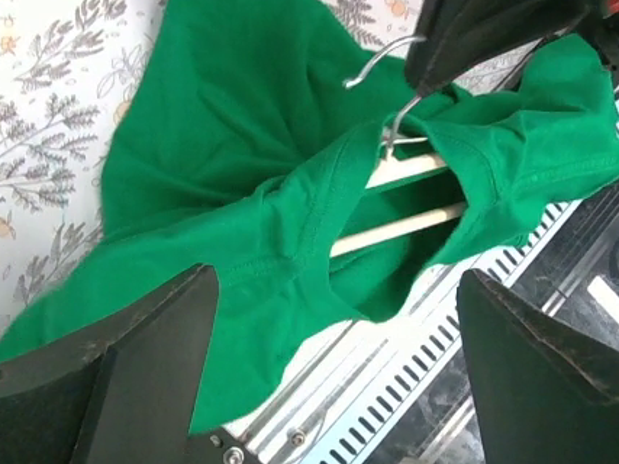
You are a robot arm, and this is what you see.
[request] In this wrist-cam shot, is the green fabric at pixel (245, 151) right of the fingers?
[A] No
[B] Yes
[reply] [A]
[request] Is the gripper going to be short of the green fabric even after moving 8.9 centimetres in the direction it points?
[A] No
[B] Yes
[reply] [B]
